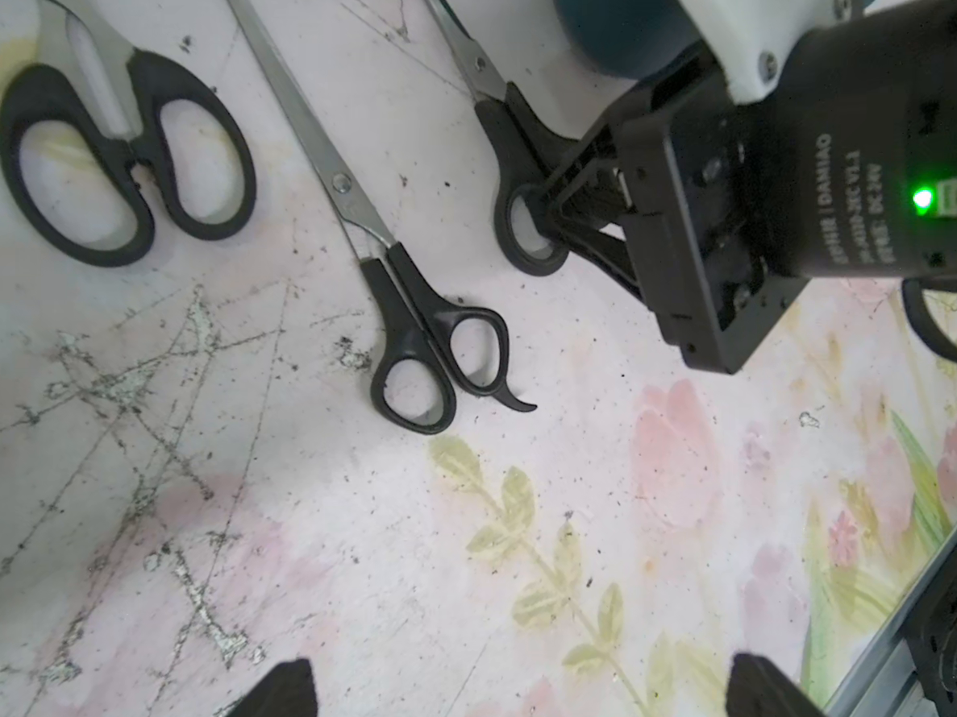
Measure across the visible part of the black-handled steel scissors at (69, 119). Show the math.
Actual size ≈ 4.9 cm
Edges: (5, 179), (143, 50)
Apparent size = sqrt((143 - 5)^2 + (179 - 50)^2) = 189 px
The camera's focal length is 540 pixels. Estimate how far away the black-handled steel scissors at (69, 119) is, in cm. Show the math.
Distance = focal length * actual size / apparent size = 540 * 4.9 / 189 = 14.0 cm
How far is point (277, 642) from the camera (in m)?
0.17
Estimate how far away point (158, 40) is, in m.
0.16
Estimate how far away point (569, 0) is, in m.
0.22
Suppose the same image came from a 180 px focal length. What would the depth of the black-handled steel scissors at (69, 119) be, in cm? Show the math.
Distance = focal length * actual size / apparent size = 180 * 4.9 / 189 = 4.7 cm
